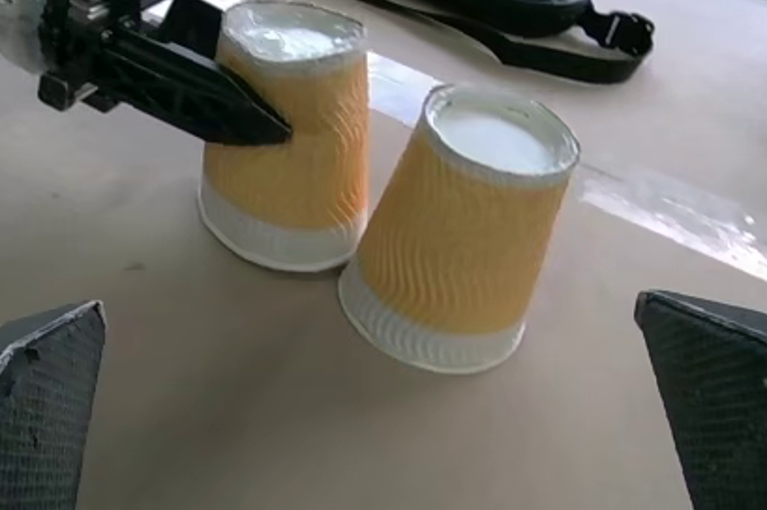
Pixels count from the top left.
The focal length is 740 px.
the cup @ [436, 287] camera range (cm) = 27
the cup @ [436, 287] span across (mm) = 62
